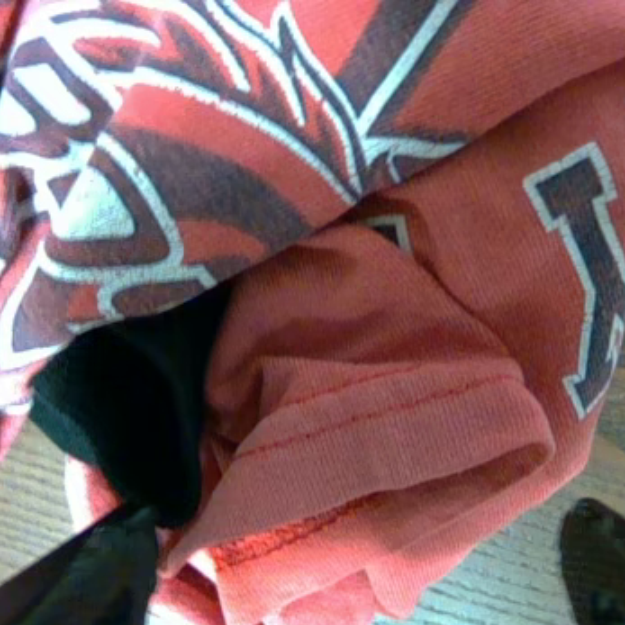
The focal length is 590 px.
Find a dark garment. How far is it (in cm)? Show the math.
Location: (117, 402)
Edge pixels: (34, 384), (203, 408)
Apparent size = √((203 - 34)² + (408 - 384)²) = 171 px
Actual size ≈ 2.6 cm
Depth = focal length · actual size / apparent size = 590 · 2.6 / 171 = 9.0 cm
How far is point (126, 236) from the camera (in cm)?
8.1
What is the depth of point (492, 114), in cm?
8.2
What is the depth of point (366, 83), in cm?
8.1
